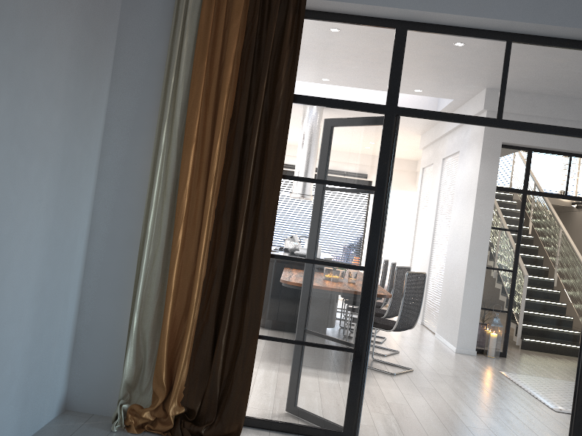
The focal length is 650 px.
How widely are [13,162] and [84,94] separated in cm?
88

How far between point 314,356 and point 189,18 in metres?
2.26

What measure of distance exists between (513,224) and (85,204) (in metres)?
6.21

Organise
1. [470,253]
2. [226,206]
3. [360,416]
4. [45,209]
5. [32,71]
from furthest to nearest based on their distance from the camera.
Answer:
[470,253], [360,416], [226,206], [45,209], [32,71]

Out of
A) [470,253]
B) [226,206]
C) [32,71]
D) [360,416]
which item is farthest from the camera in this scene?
[470,253]

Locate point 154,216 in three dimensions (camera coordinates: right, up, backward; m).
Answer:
(-0.82, 0.01, -3.88)

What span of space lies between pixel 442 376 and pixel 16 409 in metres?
4.56

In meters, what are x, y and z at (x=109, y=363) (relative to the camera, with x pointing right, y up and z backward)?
(-1.11, -0.90, -3.97)

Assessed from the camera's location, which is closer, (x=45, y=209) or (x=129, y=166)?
(x=45, y=209)

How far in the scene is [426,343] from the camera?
8.72m

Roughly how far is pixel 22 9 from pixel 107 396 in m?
2.36

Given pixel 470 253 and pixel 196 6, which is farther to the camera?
pixel 470 253

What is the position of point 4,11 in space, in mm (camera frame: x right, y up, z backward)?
(-1143, 824, -2532)

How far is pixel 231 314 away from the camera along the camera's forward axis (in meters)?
3.82

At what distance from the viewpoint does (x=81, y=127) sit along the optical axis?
141 inches

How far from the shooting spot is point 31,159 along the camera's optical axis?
2982 millimetres

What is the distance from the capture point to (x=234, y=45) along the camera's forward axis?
389cm

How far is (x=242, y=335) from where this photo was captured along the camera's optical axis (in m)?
3.77

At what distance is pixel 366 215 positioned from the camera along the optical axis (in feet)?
13.7

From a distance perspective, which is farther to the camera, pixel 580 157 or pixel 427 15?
pixel 580 157

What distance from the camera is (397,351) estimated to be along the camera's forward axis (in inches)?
305

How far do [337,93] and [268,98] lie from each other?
54 cm

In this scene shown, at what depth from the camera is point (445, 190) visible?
10.3 meters
